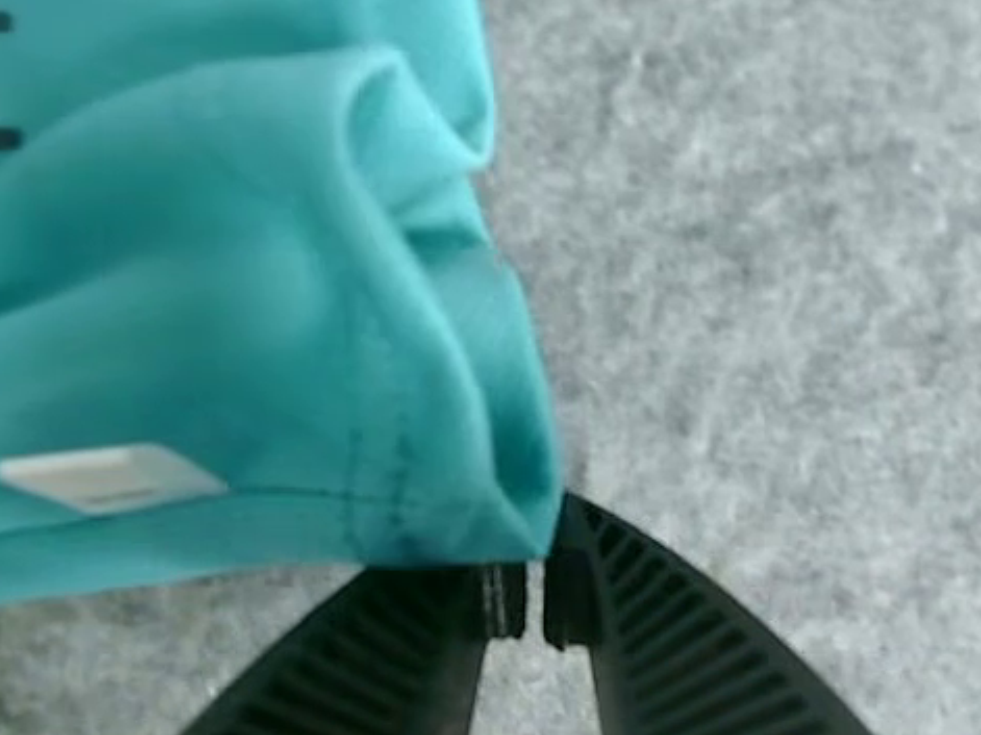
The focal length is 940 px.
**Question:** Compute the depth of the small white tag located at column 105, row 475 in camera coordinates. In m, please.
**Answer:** Depth: 0.127 m.

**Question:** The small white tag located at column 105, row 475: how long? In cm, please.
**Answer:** 2.5 cm or so.

